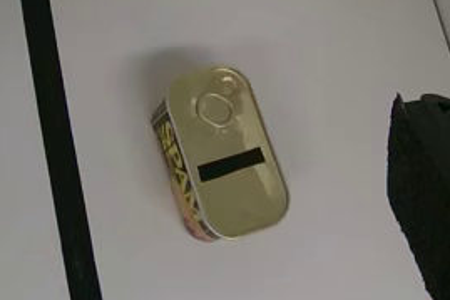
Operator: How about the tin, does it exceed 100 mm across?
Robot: No
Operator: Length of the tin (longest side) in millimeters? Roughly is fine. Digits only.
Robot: 101
